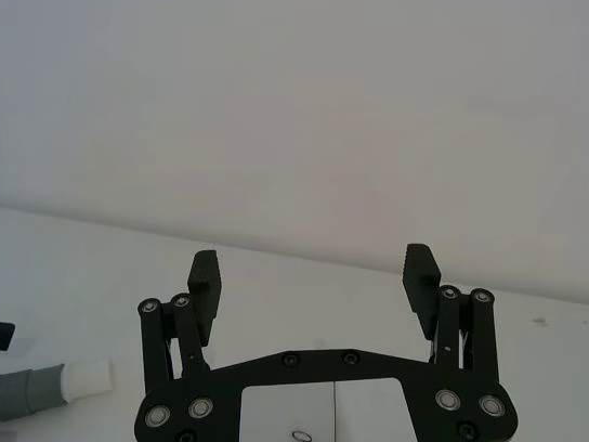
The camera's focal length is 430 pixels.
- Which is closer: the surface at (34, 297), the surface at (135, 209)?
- Of the surface at (34, 297) and the surface at (135, 209), the camera is closer to the surface at (34, 297).
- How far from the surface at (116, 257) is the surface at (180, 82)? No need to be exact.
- The estimated distance from the surface at (116, 257) to the surface at (180, 82) is 19 cm.
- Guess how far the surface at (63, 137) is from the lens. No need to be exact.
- Relative to the camera, the surface at (63, 137) sits at a depth of 45 cm.
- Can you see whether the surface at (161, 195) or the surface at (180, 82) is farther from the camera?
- Comparing the surface at (180, 82) and the surface at (161, 195), the more distant object is the surface at (161, 195).
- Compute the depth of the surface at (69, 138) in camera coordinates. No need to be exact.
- The z-distance from the camera to the surface at (69, 138) is 45 cm.
